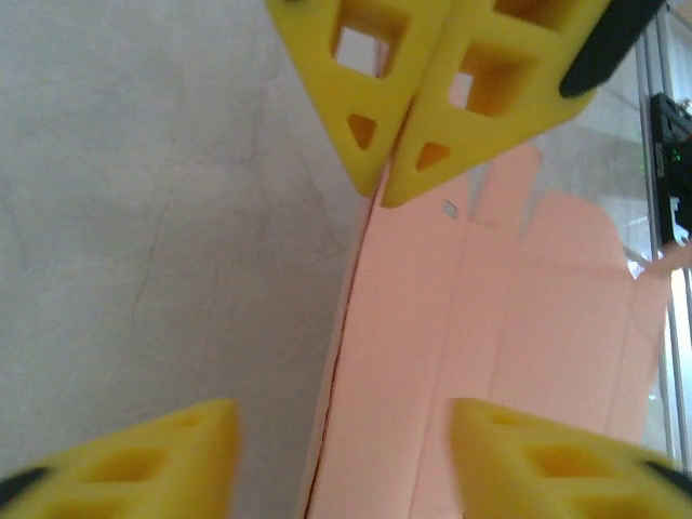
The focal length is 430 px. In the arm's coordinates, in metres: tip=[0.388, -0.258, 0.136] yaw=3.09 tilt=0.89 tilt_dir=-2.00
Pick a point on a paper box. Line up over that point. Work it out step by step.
Paper box: at (519, 358)
Going straight down, the gripper lands at: (235, 418)
Offset right in the image: about 0.170 m
Offset up in the image: about 0.034 m
Image right, in the arm's axes = (cos(yaw), sin(yaw)) = (cos(3.09), sin(3.09)) = (-0.999, 0.052)
Image up, in the arm's axes = (-sin(yaw), cos(yaw)) = (-0.052, -0.999)
Move = offset right * image right + offset up * image up = 0.170 * (-0.999, 0.052) + 0.034 * (-0.052, -0.999) = (-0.172, -0.025) m
Goal = tip + move = (0.388, -0.258) + (-0.172, -0.025) = (0.216, -0.283) m
Length of the move = sqrt((-0.172)^2 + (-0.025)^2) = 0.174 m
Lined up to begin with (within 0.02 m)? 0.174 >= 0.02, so no
